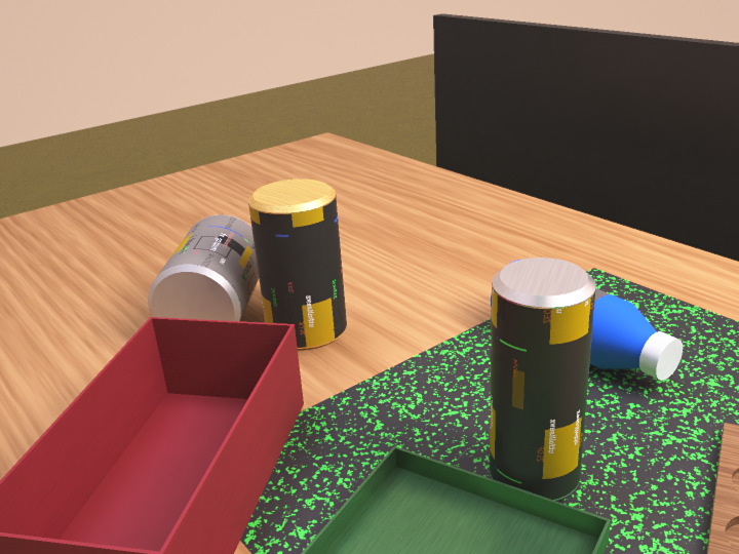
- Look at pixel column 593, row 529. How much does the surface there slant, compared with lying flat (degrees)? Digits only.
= 89
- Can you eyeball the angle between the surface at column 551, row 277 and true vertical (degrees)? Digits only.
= 90
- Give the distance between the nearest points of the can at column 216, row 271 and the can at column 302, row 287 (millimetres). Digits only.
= 13
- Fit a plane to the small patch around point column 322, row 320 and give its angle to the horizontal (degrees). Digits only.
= 90
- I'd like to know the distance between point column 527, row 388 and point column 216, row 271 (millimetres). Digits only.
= 280
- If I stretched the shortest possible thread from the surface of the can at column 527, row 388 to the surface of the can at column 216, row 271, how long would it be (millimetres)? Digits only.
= 233
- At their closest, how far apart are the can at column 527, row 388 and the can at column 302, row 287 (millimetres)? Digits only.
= 179
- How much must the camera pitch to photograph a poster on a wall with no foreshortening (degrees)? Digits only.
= 26
